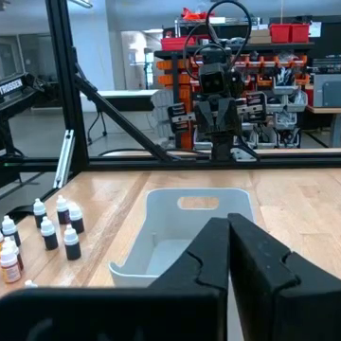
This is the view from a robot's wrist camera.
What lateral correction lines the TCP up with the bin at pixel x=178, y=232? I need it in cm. 4.0 cm to the left
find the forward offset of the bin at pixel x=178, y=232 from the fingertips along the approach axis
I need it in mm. 293 mm
